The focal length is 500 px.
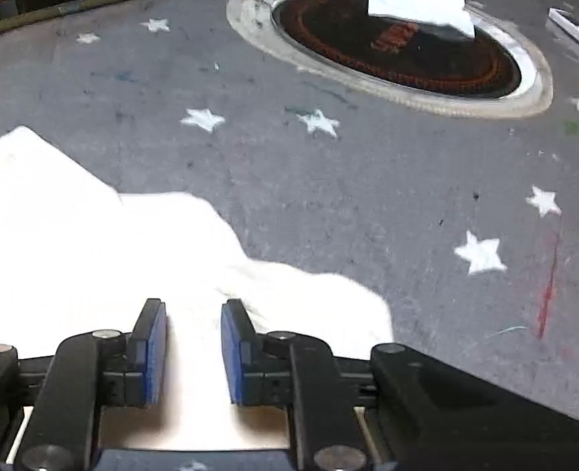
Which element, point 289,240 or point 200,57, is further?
point 200,57

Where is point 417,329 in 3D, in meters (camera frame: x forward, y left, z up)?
(0.193, -0.052, -0.038)

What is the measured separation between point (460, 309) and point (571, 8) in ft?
2.294

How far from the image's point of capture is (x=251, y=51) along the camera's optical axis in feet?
1.152

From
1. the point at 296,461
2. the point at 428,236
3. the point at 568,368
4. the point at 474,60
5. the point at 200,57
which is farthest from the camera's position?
the point at 474,60

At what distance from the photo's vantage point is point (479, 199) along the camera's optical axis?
0.258m

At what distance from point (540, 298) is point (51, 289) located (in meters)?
0.209

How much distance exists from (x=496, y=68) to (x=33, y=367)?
1.420ft

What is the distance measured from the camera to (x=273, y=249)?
0.213 meters

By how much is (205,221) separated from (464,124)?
20.2cm

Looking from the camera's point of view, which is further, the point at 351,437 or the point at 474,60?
the point at 474,60

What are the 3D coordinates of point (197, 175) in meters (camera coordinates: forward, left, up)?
(0.241, 0.045, 0.030)

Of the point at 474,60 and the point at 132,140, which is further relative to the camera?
the point at 474,60

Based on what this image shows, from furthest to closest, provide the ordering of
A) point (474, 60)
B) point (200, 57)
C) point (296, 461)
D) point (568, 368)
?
point (474, 60)
point (200, 57)
point (568, 368)
point (296, 461)

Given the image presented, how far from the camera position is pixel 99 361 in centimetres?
8.9

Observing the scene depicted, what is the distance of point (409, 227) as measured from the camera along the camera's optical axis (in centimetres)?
23.5

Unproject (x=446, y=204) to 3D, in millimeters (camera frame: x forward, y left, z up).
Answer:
(252, -83, 15)

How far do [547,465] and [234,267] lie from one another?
135mm

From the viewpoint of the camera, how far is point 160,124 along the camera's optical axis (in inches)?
10.53

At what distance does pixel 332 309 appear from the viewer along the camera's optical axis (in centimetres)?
16.9

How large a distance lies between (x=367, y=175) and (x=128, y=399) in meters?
0.195

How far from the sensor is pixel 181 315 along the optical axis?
0.158 meters

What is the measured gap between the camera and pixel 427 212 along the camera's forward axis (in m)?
0.245
